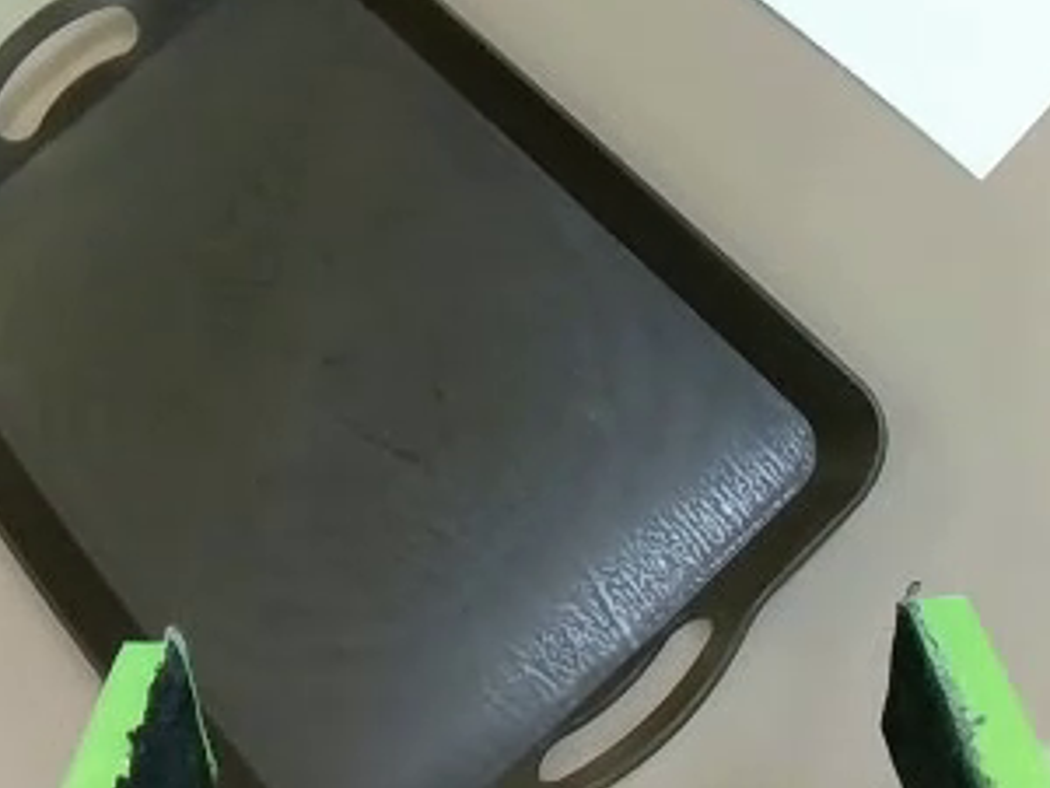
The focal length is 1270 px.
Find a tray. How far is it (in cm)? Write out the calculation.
Pixel: (316, 358)
Edge pixels: (88, 656), (580, 129)
Size in the image = sqrt((580 - 88)^2 + (656 - 129)^2) = 721 px
True size ≈ 29.1 cm
Depth = focal length * true size / size in the image = 1270 * 29.1 / 721 = 51.3 cm
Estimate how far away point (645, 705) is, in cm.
45.0
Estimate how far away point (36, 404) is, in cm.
53.1
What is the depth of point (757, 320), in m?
0.488
